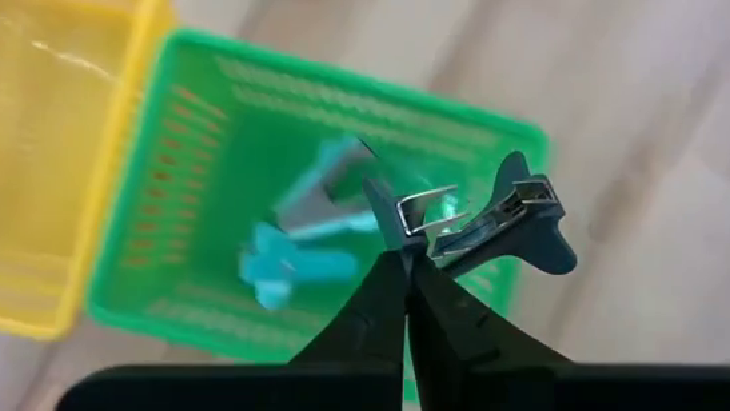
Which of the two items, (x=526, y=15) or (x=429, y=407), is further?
(x=526, y=15)

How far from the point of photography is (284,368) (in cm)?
3.6

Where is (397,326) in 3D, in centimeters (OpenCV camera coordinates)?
(0.5, 1.9, 7.0)

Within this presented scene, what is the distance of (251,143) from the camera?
0.22 meters

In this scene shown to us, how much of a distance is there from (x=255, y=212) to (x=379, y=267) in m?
0.14

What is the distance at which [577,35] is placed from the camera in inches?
9.02

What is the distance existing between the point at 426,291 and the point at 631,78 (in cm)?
21.3

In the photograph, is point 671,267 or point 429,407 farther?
point 671,267

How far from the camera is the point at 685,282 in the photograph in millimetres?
227

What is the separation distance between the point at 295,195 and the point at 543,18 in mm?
162

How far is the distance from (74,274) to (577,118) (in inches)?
9.69

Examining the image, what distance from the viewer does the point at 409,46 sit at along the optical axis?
22.7 centimetres

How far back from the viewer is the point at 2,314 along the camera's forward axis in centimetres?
16.4

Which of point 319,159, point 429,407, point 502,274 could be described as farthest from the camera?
point 319,159

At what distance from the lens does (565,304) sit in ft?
0.74

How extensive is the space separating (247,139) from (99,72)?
83 mm

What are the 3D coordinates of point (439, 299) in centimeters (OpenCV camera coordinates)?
(1.4, 1.7, 8.0)

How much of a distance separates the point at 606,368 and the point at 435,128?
156 mm

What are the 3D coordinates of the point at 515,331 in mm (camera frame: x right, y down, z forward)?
(23, 19, 67)

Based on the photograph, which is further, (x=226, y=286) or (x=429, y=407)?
(x=226, y=286)

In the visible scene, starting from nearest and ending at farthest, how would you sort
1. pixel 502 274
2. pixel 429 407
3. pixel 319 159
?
pixel 429 407 → pixel 502 274 → pixel 319 159

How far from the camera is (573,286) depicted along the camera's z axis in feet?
0.74

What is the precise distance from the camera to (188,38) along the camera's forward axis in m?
0.16
